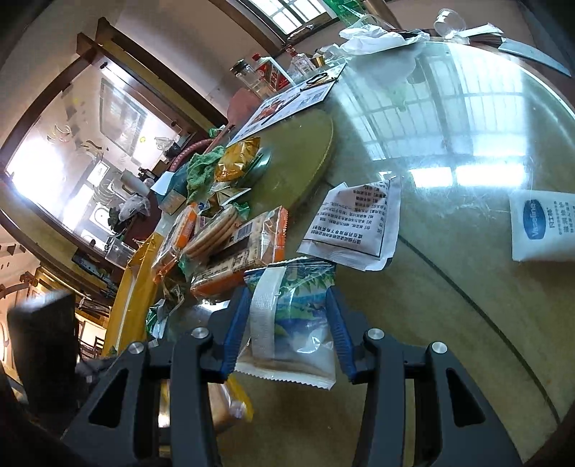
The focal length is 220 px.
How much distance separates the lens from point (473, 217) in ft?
0.375

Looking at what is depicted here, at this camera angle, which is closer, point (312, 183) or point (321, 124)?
point (312, 183)

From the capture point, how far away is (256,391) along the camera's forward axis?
15.5 cm

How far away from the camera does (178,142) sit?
4.997 ft

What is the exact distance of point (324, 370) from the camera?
9.4 centimetres

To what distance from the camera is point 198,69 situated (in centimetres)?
141.5

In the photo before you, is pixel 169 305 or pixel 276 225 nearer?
pixel 276 225

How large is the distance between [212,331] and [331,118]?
312 millimetres

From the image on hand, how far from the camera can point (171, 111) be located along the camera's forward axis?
1.422m

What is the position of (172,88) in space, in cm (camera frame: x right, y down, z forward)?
(-97.8, -128.4, 140.6)

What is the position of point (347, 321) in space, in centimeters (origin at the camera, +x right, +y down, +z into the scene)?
(2.5, 3.5, 8.4)

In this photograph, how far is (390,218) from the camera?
0.395ft

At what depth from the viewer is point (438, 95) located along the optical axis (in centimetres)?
17.8

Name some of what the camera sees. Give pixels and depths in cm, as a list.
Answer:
- white seam strip (265, 317): 10.5 cm
- yellow-rimmed tray (131, 273): 47.9 cm

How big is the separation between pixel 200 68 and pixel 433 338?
2.182 meters

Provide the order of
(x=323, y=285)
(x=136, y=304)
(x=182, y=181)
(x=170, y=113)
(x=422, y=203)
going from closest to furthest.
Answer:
(x=323, y=285)
(x=422, y=203)
(x=136, y=304)
(x=182, y=181)
(x=170, y=113)

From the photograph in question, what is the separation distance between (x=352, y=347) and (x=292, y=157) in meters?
0.261

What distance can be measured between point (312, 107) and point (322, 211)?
28.8 cm
